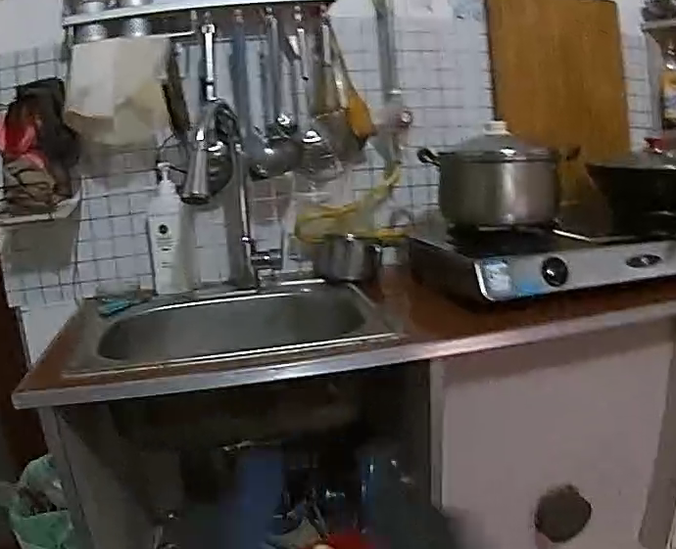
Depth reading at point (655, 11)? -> about 1.454m
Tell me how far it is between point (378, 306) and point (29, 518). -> about 0.791m
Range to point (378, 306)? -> about 1.067m
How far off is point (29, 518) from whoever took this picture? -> about 0.995m
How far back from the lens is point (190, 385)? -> about 0.793m
